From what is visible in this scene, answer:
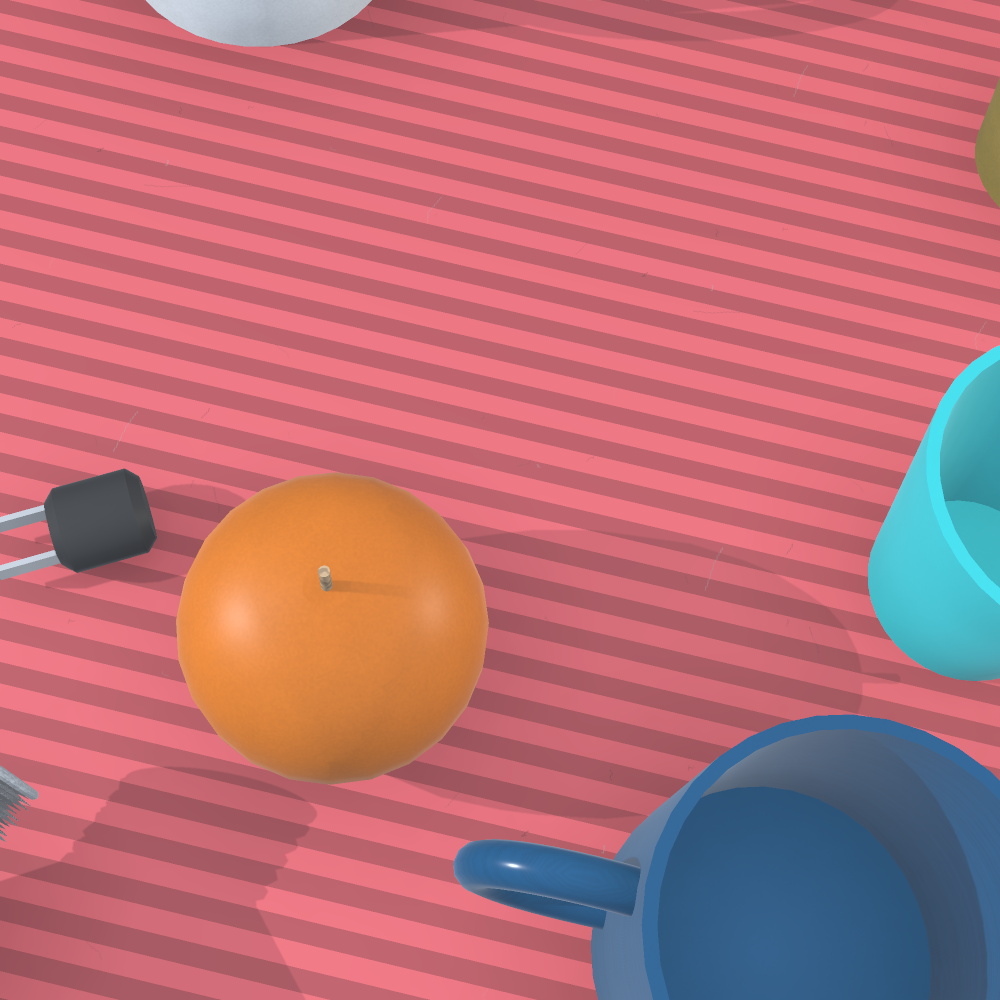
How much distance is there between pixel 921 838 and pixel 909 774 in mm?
32

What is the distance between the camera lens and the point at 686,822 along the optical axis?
0.346m

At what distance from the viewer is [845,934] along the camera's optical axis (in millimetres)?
339

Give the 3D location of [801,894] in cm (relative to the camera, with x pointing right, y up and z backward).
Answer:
(7.4, -9.7, -34.2)

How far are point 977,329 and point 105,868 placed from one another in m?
0.281

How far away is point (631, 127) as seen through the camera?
0.422m

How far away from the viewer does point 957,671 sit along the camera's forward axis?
0.357 meters

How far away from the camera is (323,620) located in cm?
29.4

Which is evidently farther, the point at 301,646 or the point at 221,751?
the point at 221,751

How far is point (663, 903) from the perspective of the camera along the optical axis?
0.339 metres

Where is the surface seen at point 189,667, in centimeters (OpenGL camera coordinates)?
(-6.9, -3.7, -30.9)

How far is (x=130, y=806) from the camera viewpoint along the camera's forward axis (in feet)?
1.125

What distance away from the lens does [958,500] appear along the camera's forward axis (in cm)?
38.1

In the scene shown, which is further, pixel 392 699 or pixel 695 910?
pixel 695 910

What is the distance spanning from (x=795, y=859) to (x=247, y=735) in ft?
0.459

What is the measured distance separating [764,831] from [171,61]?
281 millimetres

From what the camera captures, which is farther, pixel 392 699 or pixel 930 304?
pixel 930 304
